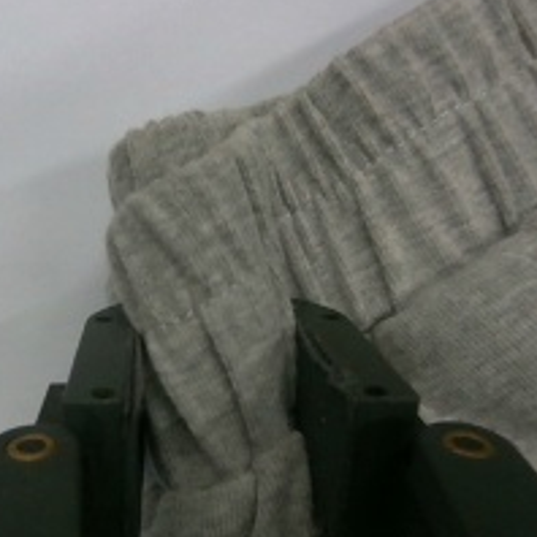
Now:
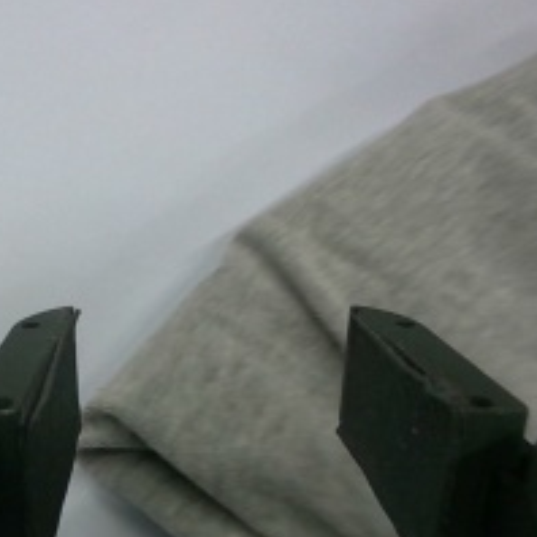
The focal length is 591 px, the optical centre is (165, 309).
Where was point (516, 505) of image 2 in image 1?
on the gripper
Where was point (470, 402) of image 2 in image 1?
on the gripper
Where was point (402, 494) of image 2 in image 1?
on the gripper
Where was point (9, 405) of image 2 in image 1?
on the gripper
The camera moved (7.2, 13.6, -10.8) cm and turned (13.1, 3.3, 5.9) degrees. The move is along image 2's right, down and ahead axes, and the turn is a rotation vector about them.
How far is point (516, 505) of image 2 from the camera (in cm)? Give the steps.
Match in image 1: it moves with the camera, so can't triangulate
Estimated depth ≈ 6.7 cm
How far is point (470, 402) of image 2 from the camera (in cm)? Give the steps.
Match in image 1: it moves with the camera, so can't triangulate
Estimated depth ≈ 7.1 cm
